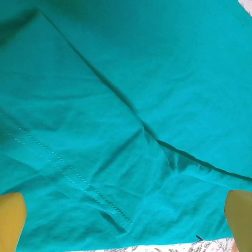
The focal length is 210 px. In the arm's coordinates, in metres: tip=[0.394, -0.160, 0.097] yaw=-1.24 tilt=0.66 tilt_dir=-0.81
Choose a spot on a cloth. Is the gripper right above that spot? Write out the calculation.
Cloth: pixel (108, 105)
Where the gripper would land: (66, 156)
Error right in the image ≈ 0.039 m
Error up in the image ≈ 0.036 m
Image right, in the arm's axes = (cos(yaw), sin(yaw)) = (cos(-1.24), sin(-1.24)) = (0.325, -0.946)
Image up, in the arm's axes = (-sin(yaw), cos(yaw)) = (0.946, 0.325)
Move = error right × image right + error up × image up = 0.039 × (0.325, -0.946) + 0.036 × (0.946, 0.325) = (0.047, -0.025) m
Goal = tip + move = (0.394, -0.160) + (0.047, -0.025) = (0.441, -0.185) m
Distance to move = √(0.047² + (-0.025)²) = 0.053 m
Lined up (within 0.02 m)? 0.053 ≥ 0.02, so no
